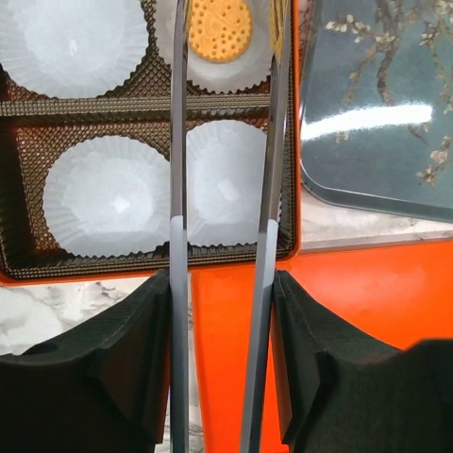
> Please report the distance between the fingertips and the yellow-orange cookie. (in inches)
7.5
